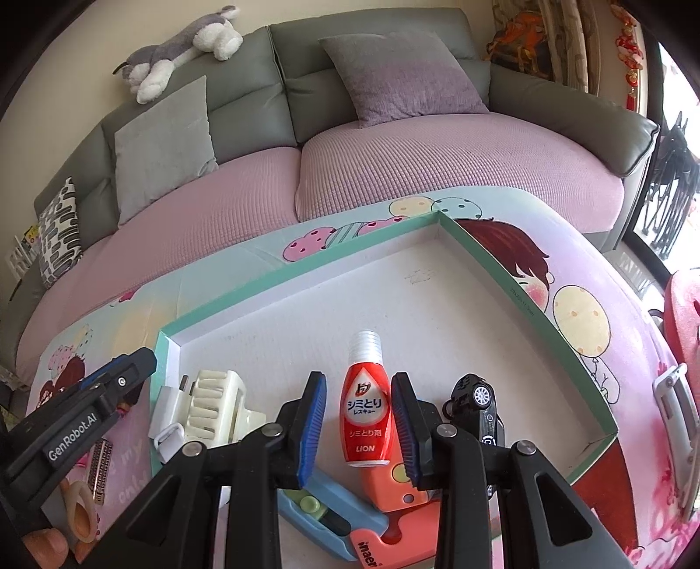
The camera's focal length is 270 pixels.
1. How far away does the point at 354,461 sit from the point where this was shot? Measure in cm. No need to be exact.
About 11 cm
2. i need the depth for the point at 445,276
Measure in cm. No need to be exact.
About 22 cm
3. Looking at this photo, what's the depth of the black toy car seen at 477,403? Measure in cm. No need to be exact.
About 12 cm
4. Tell me how far into the scene the red stain-remover bottle seen at 365,416 sits, measured from the camera. Measure in cm. No need to be exact.
About 11 cm
5. Quick one: depth of the blue case seen at 333,508? Measure in cm. No need to be exact.
About 12 cm
6. Find which of the point at 146,175 and the orange case seen at 394,486 lies farther from the camera.
The point at 146,175
7. So how far away from us is the point at 401,146 in this picture? Measure in cm. No need to be exact.
About 43 cm
8. please estimate depth for the point at 386,228
Measure in cm. No need to be exact.
About 23 cm
